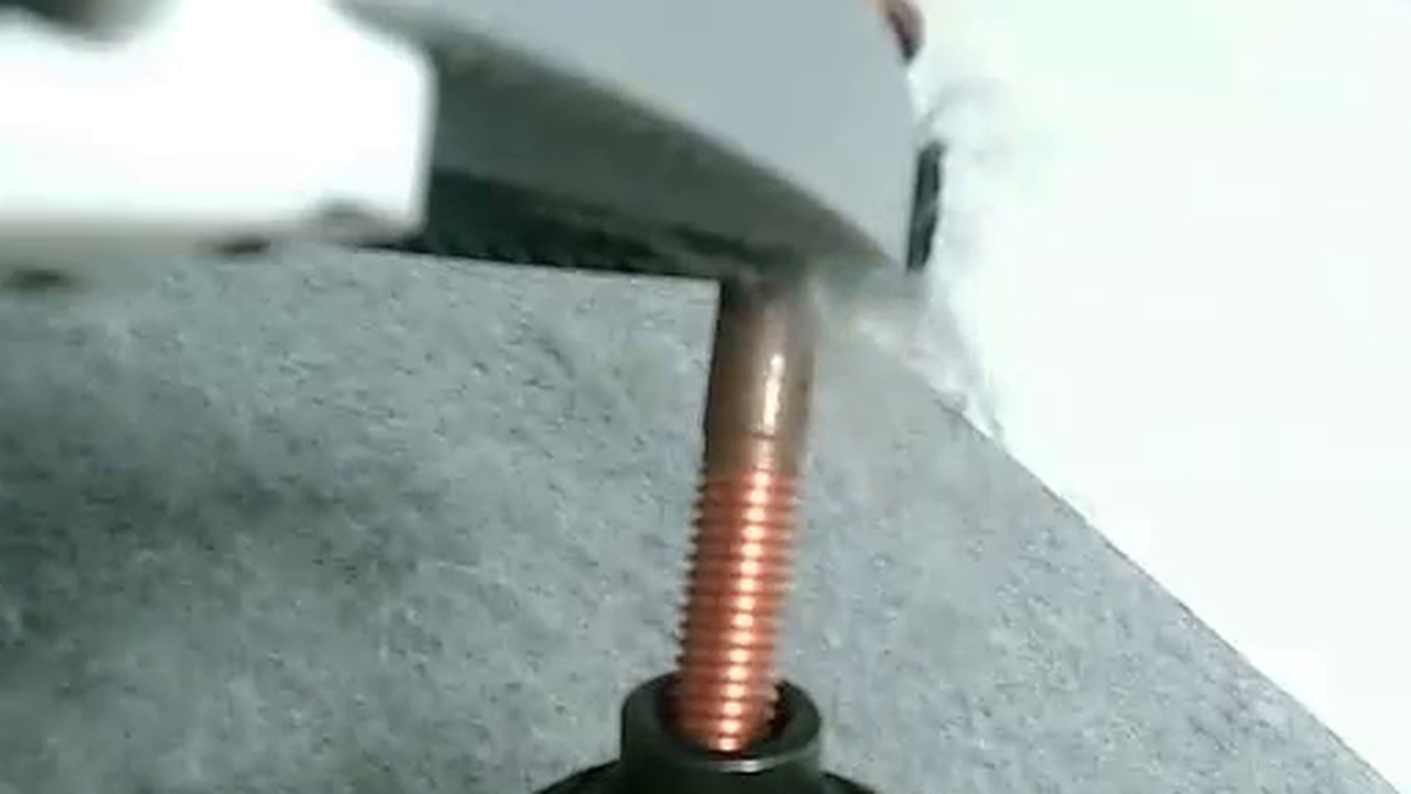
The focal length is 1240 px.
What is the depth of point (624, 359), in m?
0.383
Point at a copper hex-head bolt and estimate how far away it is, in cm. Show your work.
Pixel: (761, 368)
Endpoints: (717, 751), (771, 285)
Size in pixels = sqrt((771 - 717)^2 + (751 - 285)^2) = 469 px
Physical size ≈ 4.0 cm
Distance = focal length * physical size / size in pixels = 1240 * 4.0 / 469 = 10.6 cm
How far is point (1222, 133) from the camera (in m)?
0.422
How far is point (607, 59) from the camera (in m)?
0.057
